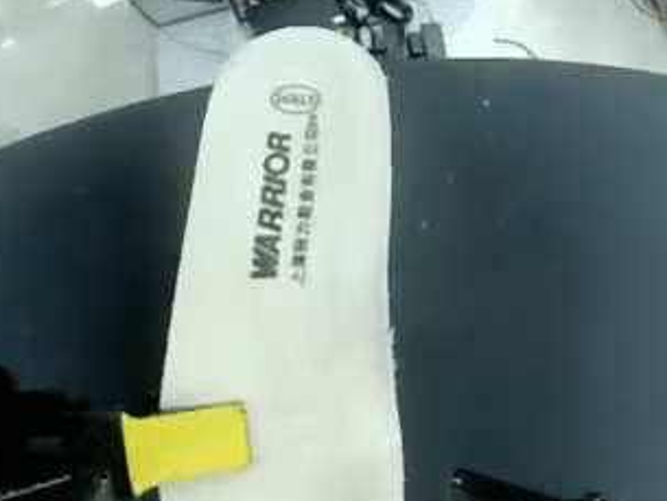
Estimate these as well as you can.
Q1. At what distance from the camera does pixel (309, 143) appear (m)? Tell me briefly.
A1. About 0.156 meters.

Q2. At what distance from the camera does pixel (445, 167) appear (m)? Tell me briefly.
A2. About 0.302 meters.

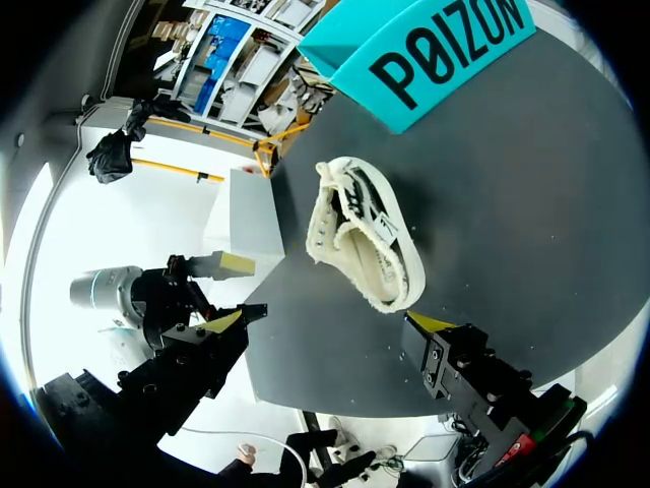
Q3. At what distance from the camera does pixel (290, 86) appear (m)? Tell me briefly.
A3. About 1.708 meters.

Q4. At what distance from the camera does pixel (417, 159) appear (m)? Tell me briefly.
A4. About 0.278 meters.

